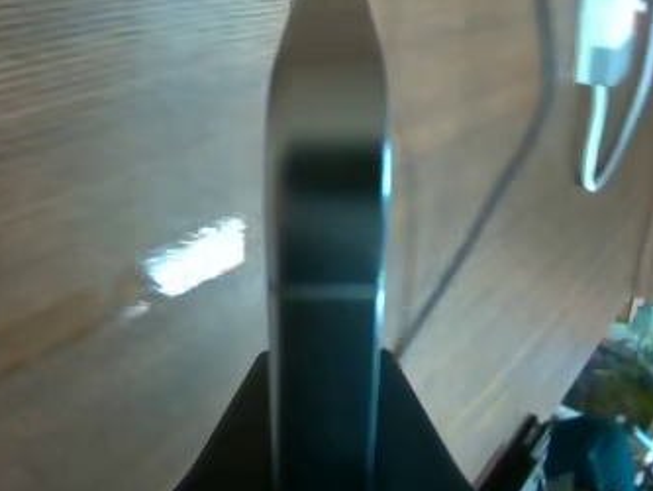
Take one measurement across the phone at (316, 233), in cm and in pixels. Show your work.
Physical size ≈ 1.0 cm
Edges: (267, 233), (387, 233)
Size in pixels = 387 - 267 = 120 px
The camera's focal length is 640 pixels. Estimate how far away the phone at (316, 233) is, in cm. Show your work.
Distance = focal length · physical size / size in pixels = 640 · 1.0 / 120 = 5.3 cm
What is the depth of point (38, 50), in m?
0.146
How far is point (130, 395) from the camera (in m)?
0.194
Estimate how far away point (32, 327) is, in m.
0.162
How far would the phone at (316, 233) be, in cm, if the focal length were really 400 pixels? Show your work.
Distance = focal length · physical size / size in pixels = 400 · 1.0 / 120 = 3.3 cm
